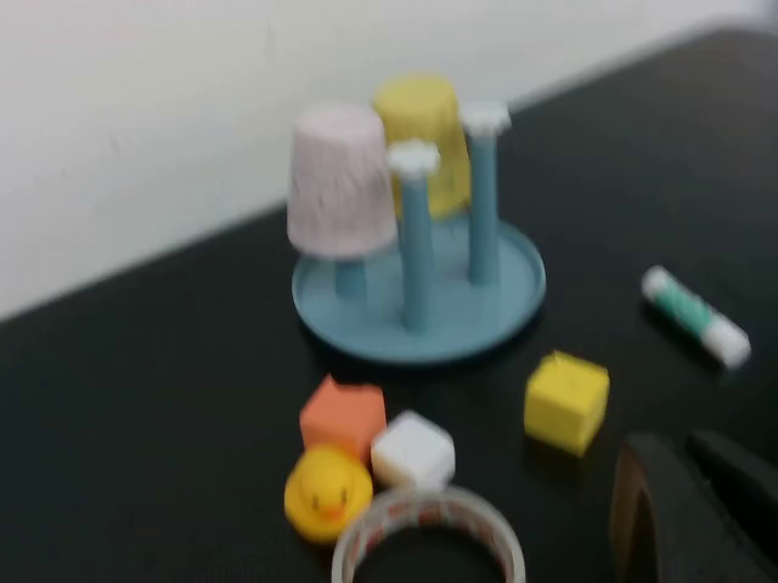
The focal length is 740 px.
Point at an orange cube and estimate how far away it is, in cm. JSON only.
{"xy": [344, 415], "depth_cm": 41.9}
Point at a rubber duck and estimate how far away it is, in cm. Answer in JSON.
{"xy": [328, 491], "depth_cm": 38.4}
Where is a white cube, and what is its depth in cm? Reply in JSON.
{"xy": [411, 454], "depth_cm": 40.1}
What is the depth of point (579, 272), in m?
0.584
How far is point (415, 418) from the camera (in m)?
0.425
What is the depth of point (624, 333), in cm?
52.0
